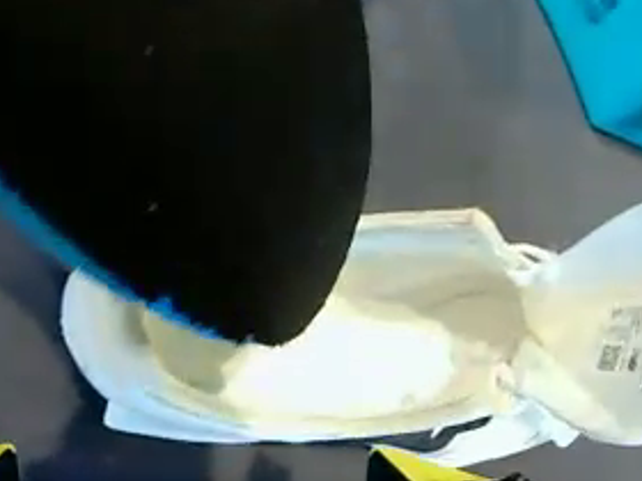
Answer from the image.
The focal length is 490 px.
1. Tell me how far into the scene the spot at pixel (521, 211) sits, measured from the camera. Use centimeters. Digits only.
31.7
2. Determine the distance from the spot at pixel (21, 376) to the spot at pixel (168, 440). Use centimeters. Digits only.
7.6
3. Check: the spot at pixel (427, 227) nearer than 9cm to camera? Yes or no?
No.
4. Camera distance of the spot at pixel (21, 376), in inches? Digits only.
7.3
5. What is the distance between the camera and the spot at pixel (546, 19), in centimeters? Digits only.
42.6
